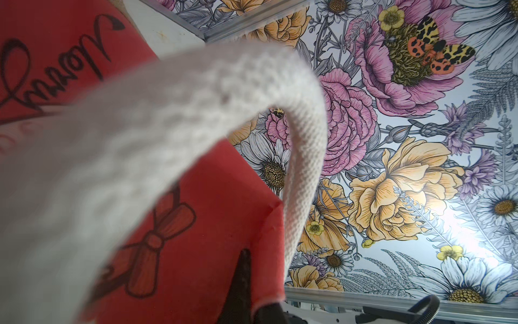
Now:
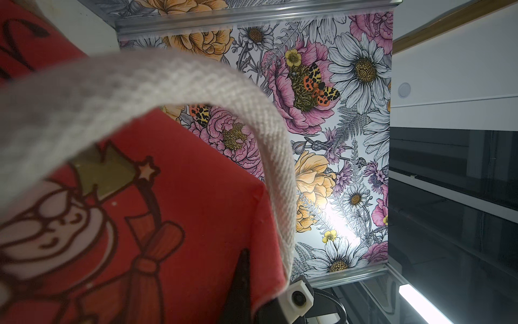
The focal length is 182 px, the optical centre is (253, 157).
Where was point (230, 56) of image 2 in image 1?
[307, 38]
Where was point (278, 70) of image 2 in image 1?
[368, 39]
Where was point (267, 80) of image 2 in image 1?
[353, 55]
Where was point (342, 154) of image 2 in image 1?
[478, 140]
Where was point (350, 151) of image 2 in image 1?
[495, 135]
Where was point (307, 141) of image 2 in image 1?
[412, 125]
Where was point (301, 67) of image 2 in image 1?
[404, 28]
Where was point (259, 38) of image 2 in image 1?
[341, 7]
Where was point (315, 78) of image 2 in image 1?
[428, 37]
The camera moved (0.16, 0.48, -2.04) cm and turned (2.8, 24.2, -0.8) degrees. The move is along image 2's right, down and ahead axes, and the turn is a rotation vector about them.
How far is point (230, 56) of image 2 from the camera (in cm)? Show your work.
In image 1: (307, 38)
Lens distortion: small, but non-square pixels can throw off triangulation
Estimated depth ≈ 64.8 cm
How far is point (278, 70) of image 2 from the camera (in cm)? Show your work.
In image 1: (368, 39)
Lens distortion: small, but non-square pixels can throw off triangulation
Estimated depth ≈ 67.7 cm
